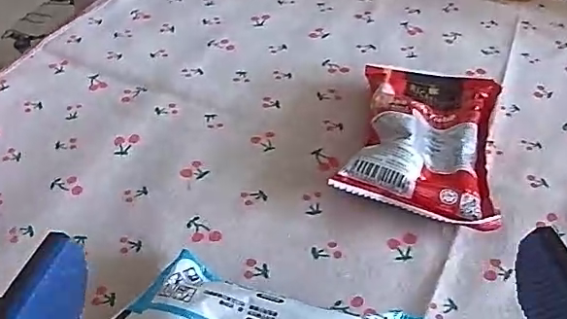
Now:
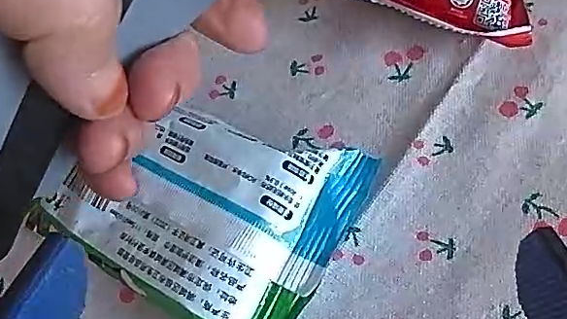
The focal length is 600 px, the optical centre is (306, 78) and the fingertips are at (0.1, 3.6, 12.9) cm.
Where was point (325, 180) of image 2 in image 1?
out of view
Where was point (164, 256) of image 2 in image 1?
out of view
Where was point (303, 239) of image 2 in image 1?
out of view
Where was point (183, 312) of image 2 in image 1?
out of view
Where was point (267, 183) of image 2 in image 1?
out of view
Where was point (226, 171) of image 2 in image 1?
out of view
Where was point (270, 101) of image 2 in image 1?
[302, 280]
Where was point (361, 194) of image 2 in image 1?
out of view
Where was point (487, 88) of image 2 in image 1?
[470, 262]
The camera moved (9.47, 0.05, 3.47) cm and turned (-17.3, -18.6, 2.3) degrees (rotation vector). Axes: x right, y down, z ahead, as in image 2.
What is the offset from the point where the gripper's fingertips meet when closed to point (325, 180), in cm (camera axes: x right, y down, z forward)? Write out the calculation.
Same point in image 1: out of view, so can't triangulate
Estimated depth ≈ 16.8 cm
Right of the camera = (x - centre x) * depth / focal length = (325 - 306) * 16.8 / 600 = 0.5 cm
Down from the camera = (y - centre y) * depth / focal length = (180 - 78) * 16.8 / 600 = 2.9 cm
From the fingertips = (right, down, depth) - fingertips = (0.5, 2.9, 16.8) - (0.1, 3.6, 12.9) = (0.4, -0.7, 3.9) cm
Between the fingers? no
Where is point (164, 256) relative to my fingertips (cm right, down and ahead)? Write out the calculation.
Same point in image 1: out of view, so can't triangulate
Estimated depth ≈ 16.0 cm
Right of the camera ≈ -4.0 cm
Down from the camera ≈ 5.0 cm
From the fingertips = (right, down, depth) - fingertips = (-4.0, 5.0, 16.0) - (0.1, 3.6, 12.9) = (-4.1, 1.4, 3.1) cm
Between the fingers? no
